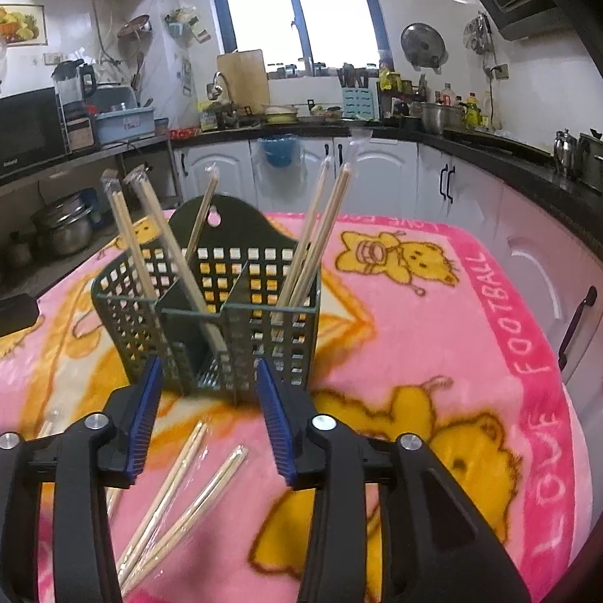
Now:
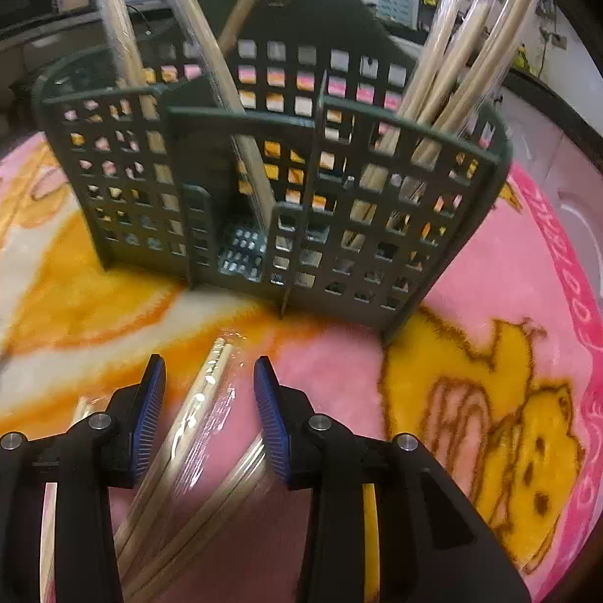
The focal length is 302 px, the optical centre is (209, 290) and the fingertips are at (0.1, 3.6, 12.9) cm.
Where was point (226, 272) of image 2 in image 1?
[201, 385]
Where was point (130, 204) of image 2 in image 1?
[146, 351]
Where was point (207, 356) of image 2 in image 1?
[192, 431]
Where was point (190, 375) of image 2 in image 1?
[182, 443]
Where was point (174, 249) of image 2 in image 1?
[172, 375]
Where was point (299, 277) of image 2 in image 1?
[240, 384]
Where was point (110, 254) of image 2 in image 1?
[135, 378]
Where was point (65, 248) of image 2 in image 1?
[104, 373]
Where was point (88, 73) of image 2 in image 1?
[116, 272]
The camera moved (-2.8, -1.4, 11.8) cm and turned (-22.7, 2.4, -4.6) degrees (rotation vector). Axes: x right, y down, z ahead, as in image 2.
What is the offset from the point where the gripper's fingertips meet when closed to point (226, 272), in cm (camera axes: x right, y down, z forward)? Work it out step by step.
Match in image 1: (201, 385)
Lens distortion: small
Corrected for the turn = (201, 385) rotated by (22.7, -2.4, 4.6) degrees = (186, 261)
Disparity in x = 186 - 226 = -40 px
Pixels from centre = 186 - 209 = -23 px
Depth = (focal length * move right - pixels from centre * move ahead) / disparity = (302 * (-2.8) - (-23) * 11.8) / (-40) = (-845.6 - (-271.4)) / (-40) = -574.2 / (-40) = 14.4 cm
Right of the camera = (x - centre x) * depth / focal length = (226 - 209) * 14.4 / 302 = 0.8 cm
Down from the camera = (y - centre y) * depth / focal length = (272 - 290) * 14.4 / 302 = -0.9 cm
Offset = (right, down, depth) - fingertips = (0.8, -0.9, 14.4) - (0.1, 3.6, 12.9) = (0.7, -4.5, 1.5) cm
Between the fingers? no
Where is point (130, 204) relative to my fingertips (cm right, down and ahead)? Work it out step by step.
Match in image 1: (146, 351)
Lens distortion: too large to triangulate
Depth: about 13.2 cm
Right of the camera: about -3.6 cm
Down from the camera: about -4.0 cm
Offset = (right, down, depth) - fingertips = (-3.6, -4.0, 13.2) - (0.1, 3.6, 12.9) = (-3.7, -7.6, 0.3) cm
Between the fingers? no
